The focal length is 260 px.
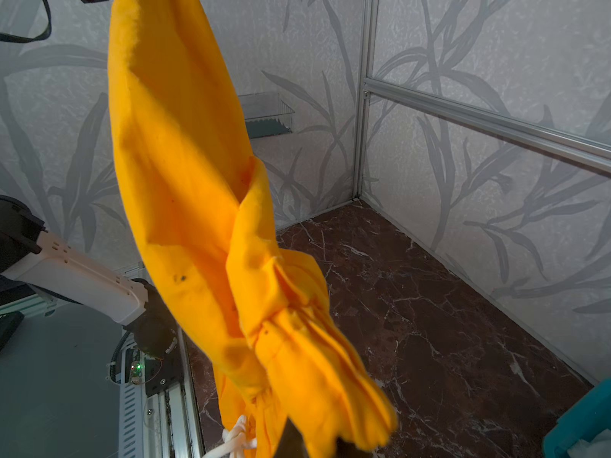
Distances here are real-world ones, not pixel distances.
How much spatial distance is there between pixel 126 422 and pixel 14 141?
23.14 inches

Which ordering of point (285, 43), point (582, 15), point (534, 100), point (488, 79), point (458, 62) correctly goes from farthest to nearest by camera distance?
point (285, 43), point (458, 62), point (488, 79), point (534, 100), point (582, 15)

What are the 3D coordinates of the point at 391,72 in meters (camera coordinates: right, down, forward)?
(0.255, -0.431, 0.749)

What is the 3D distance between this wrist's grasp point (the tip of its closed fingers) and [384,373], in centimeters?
52.8

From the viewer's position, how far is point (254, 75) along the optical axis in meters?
0.707

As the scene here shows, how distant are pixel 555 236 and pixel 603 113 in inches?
8.76

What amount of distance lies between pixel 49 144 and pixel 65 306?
0.396 meters

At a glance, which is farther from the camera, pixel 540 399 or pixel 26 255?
pixel 540 399

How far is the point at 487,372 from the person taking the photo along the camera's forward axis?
1.714 feet

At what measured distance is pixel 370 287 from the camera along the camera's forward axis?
704 millimetres

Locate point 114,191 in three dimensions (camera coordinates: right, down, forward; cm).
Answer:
(-49.9, -9.2, 70.2)

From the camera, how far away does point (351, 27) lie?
2.462 ft

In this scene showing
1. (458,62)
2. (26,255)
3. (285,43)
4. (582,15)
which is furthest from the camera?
(285,43)

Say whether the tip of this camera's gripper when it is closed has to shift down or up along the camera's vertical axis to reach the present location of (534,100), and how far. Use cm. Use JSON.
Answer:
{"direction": "up", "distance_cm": 28.2}

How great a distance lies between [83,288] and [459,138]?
2.716 feet

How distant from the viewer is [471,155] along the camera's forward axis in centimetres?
61.6

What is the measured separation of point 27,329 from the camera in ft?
2.211

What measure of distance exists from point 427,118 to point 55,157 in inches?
36.00

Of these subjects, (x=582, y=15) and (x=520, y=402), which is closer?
(x=582, y=15)

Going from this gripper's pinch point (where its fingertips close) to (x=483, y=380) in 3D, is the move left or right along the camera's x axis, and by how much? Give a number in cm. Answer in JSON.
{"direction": "right", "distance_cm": 36.3}

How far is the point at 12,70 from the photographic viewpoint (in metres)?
0.518

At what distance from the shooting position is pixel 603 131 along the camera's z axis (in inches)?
16.01

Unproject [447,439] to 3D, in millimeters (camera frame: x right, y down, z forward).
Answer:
(255, 353, 447)

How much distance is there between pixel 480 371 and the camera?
0.525 metres

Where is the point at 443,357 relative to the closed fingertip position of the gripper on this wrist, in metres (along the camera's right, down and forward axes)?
(0.301, 0.214, 0.458)

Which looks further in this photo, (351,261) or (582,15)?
(351,261)

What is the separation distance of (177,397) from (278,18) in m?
0.853
